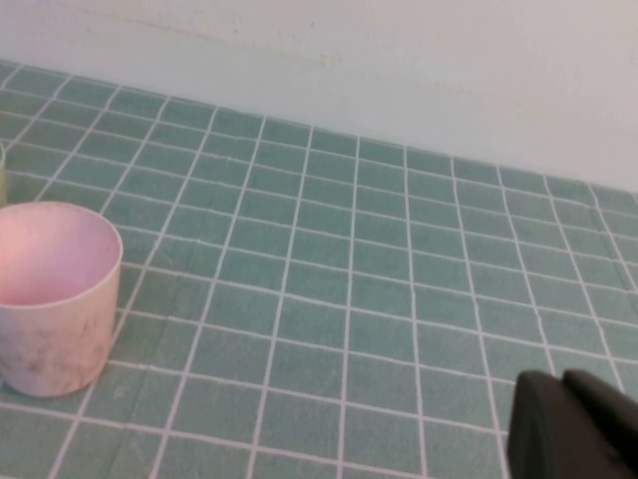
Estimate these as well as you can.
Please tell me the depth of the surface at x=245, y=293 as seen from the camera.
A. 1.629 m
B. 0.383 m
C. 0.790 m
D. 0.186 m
B
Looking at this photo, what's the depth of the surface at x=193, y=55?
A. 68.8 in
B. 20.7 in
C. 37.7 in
B
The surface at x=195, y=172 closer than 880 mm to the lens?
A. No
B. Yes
B
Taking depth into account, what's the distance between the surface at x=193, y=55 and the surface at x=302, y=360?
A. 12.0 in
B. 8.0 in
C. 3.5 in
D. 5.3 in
A
